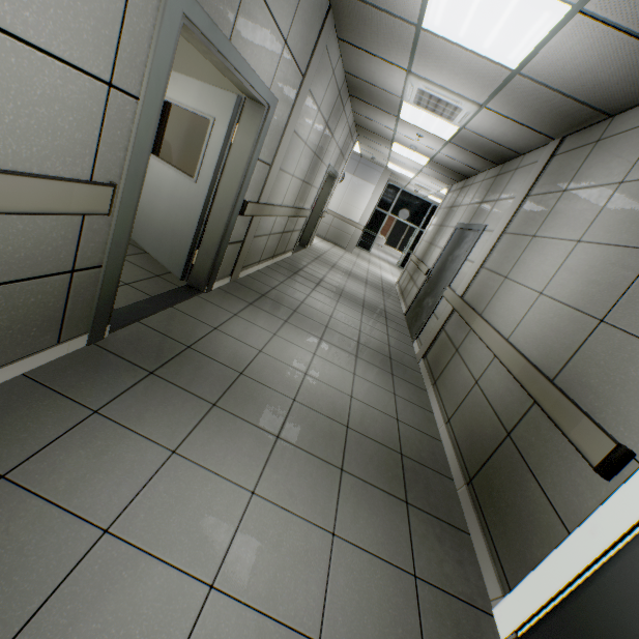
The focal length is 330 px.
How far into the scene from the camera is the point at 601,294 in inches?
88.1

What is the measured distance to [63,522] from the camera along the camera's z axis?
135 centimetres

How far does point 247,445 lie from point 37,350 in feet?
4.47

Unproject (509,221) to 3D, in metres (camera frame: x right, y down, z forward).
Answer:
(2.41, -1.26, 4.26)

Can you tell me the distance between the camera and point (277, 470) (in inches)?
81.1

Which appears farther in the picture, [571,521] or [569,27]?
[569,27]

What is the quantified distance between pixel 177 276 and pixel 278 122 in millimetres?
2073

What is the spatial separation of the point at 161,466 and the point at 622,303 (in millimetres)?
2830

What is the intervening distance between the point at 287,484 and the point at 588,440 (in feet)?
5.46

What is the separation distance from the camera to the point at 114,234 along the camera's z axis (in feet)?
6.65

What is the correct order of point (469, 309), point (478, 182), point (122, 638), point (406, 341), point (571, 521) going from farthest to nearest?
point (478, 182) > point (406, 341) > point (469, 309) > point (571, 521) > point (122, 638)

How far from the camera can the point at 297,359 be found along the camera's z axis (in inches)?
136

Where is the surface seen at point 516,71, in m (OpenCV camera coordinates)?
(1.85, -2.34, 3.15)

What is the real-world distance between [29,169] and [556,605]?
121 inches

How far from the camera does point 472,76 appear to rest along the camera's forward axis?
353 cm

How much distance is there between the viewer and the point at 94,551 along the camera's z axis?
1.31m

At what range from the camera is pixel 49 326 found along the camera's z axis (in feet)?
6.31

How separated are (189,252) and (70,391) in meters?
2.18

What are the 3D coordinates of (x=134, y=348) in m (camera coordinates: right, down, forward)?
(-1.40, 0.22, 2.48)

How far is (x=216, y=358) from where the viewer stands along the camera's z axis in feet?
9.29

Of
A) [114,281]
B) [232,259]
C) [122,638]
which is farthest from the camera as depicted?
[232,259]

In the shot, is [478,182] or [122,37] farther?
[478,182]

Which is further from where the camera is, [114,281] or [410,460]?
[410,460]
